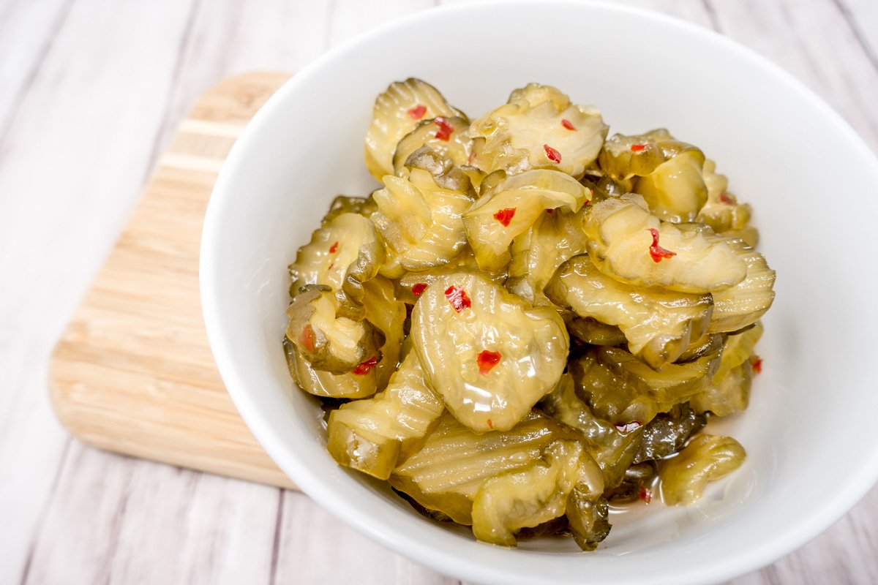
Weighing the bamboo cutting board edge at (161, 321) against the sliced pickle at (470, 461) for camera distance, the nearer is the sliced pickle.
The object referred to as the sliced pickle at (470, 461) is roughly 0.039 m long.
